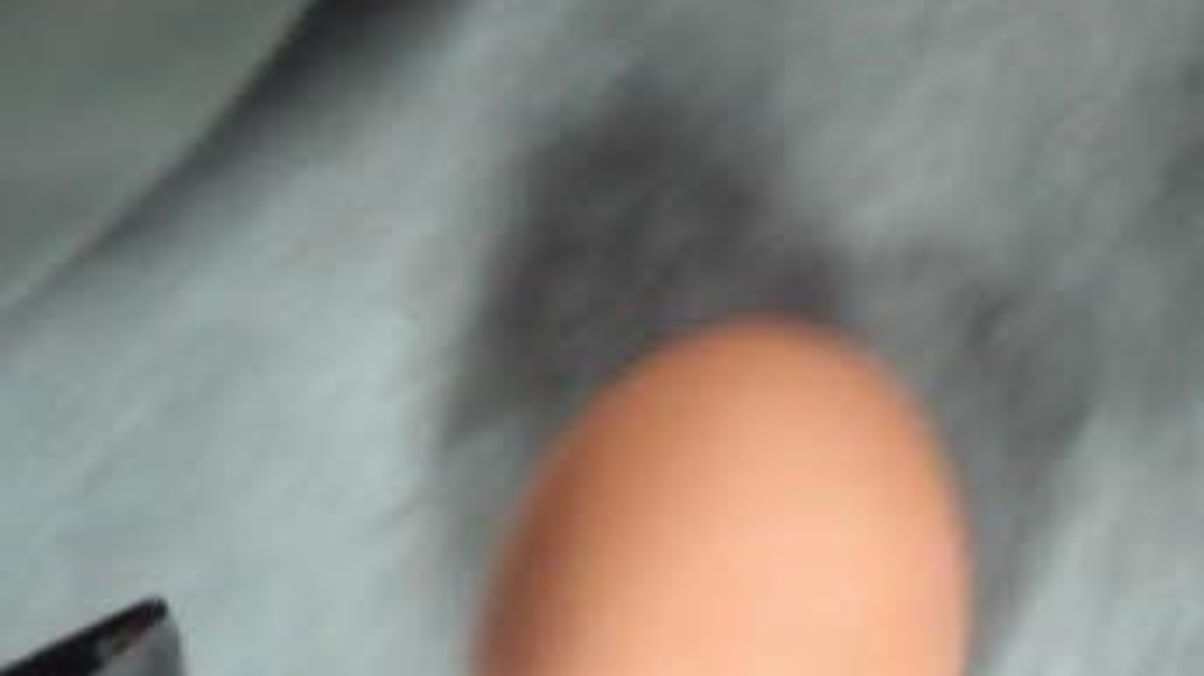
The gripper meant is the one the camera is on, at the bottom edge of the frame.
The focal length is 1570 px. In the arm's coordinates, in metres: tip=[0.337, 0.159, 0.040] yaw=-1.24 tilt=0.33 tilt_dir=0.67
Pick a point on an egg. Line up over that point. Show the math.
Egg: pixel (719, 663)
Spot straight below the gripper: (754, 646)
Error right in the picture ≈ -0.002 m
Error up in the picture ≈ 0.001 m
Picture right, in the arm's axes = (cos(yaw), sin(yaw)) = (cos(-1.24), sin(-1.24)) = (0.325, -0.946)
Picture up, in the arm's axes = (-sin(yaw), cos(yaw)) = (0.946, 0.325)
Move = error right * picture right + error up * picture up = -0.002 * (0.325, -0.946) + 0.001 * (0.946, 0.325) = (0.000, 0.002) m
New position = tip + move = (0.337, 0.159) + (0.000, 0.002) = (0.337, 0.161) m
Distance to move = sqrt(0.000^2 + 0.002^2) = 0.002 m
Lined up to begin with (within 0.02 m)? 0.002 < 0.02, so yes
